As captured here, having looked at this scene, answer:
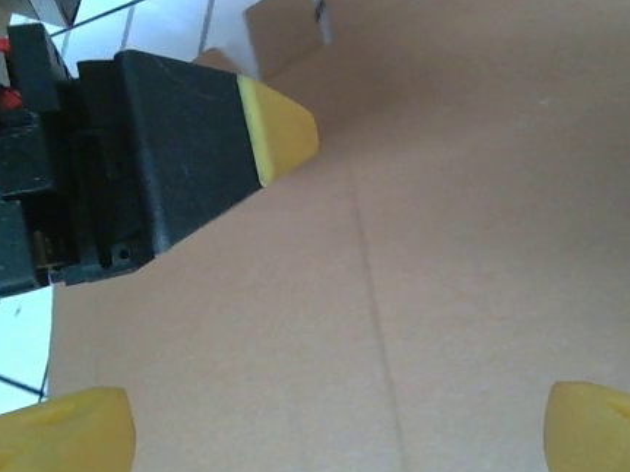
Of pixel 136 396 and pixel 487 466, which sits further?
pixel 136 396

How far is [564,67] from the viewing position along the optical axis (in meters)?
0.222

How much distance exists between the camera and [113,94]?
16.6 centimetres

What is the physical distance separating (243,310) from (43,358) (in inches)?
7.66

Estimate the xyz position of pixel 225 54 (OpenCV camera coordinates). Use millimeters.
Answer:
(-56, -115, 360)

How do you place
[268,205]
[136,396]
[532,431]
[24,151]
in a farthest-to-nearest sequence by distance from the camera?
[136,396]
[268,205]
[532,431]
[24,151]

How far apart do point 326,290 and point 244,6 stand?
19.7cm

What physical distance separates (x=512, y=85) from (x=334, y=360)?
0.463 feet

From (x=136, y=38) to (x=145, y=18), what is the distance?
0.056 feet

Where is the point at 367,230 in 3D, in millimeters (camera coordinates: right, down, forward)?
(24, -3, 265)

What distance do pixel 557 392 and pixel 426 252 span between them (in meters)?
0.156

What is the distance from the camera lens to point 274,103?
0.593ft

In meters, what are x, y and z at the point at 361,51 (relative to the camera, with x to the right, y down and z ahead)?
(0.024, -0.094, 0.290)

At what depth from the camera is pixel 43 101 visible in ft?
0.463

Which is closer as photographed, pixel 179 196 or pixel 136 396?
pixel 179 196

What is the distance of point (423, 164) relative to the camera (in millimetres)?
254

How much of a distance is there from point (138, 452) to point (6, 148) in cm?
24.0

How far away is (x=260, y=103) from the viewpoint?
6.88 inches

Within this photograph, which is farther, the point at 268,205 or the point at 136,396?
the point at 136,396

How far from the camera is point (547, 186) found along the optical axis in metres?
0.217

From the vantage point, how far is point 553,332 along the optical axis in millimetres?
205

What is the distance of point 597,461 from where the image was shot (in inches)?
3.05

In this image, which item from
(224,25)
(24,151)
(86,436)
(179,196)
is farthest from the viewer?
(224,25)
